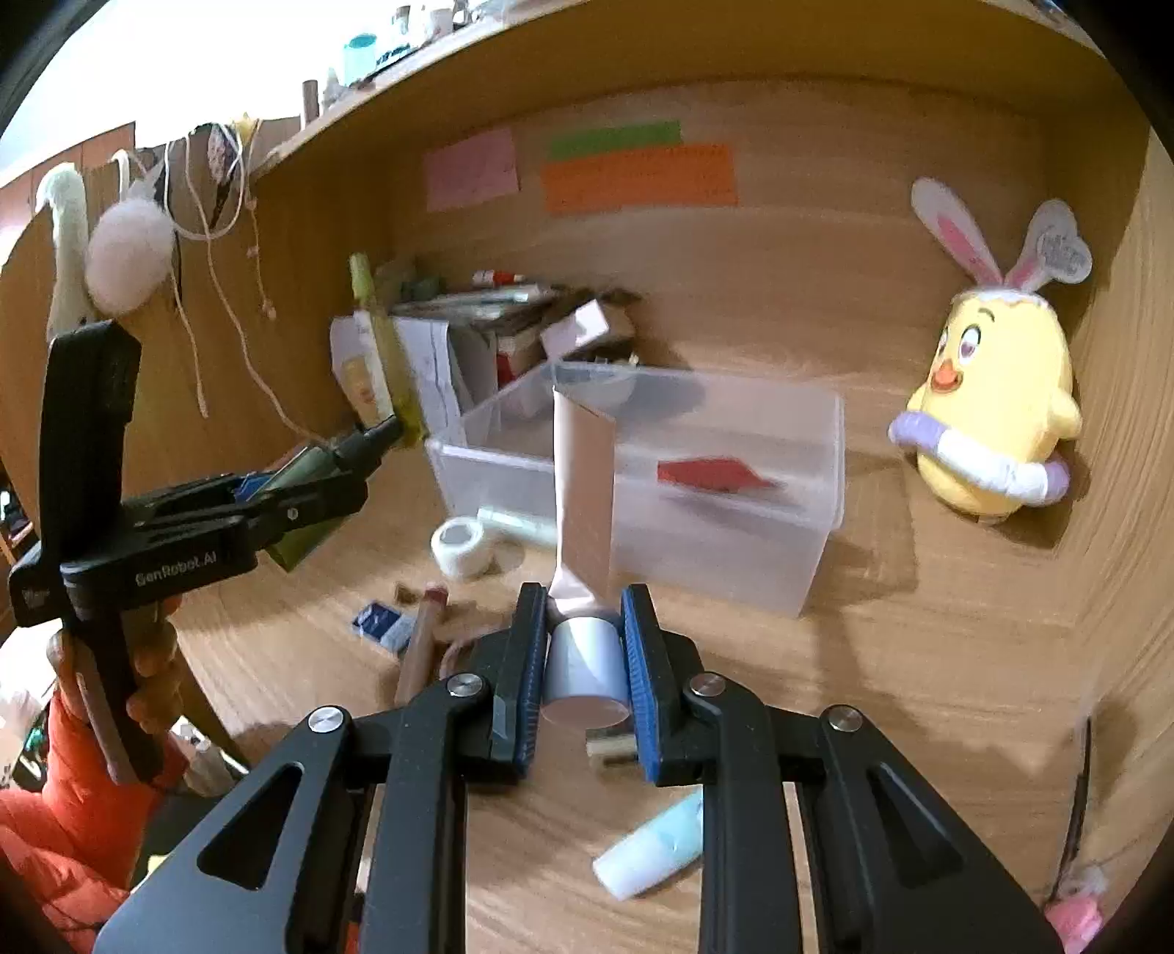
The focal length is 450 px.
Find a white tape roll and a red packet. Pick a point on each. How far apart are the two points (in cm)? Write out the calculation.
White tape roll: pixel (464, 547), depth ~ 28.4 cm
Red packet: pixel (712, 473), depth ~ 31.6 cm
Gap in the image plane ~ 17.7 cm
Depth gap = 31.6 - 28.4 = 3.2 cm
Straight-line distance = sqrt(gap in the image plane**2 + depth gap**2) = sqrt(17.7**2 + 3.2**2) = 18.0 cm
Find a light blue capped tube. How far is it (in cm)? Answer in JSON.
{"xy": [652, 851], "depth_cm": 12.8}
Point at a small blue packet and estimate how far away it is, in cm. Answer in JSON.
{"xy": [382, 624], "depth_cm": 25.5}
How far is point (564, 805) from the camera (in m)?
0.162
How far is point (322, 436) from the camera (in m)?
0.529
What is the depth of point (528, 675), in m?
0.085
